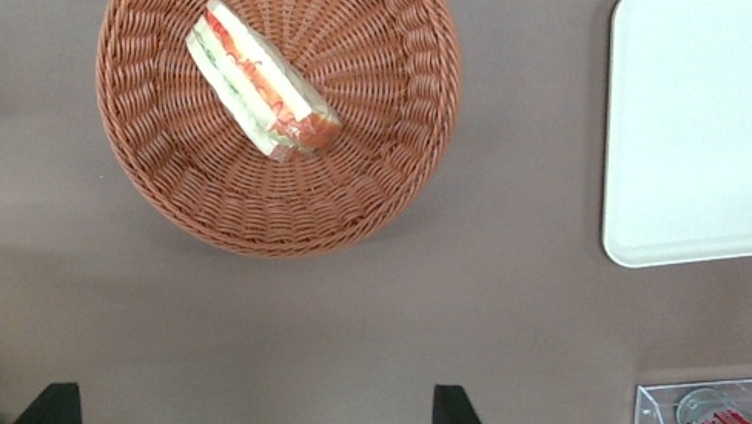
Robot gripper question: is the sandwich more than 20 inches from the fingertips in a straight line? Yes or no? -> No.
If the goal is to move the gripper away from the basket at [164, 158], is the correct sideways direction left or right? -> Right.
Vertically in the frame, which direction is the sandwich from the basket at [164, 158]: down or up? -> Up.
